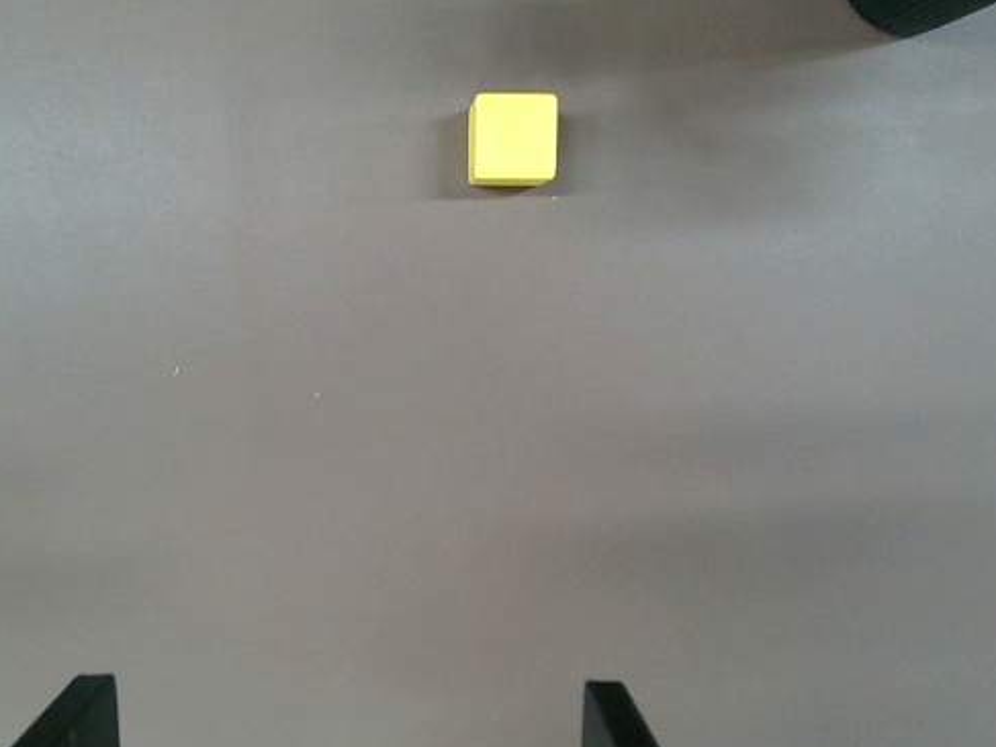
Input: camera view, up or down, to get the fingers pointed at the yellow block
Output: Up.
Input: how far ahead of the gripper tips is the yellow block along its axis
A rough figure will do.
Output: 33cm.
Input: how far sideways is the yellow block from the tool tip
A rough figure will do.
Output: 7cm right.
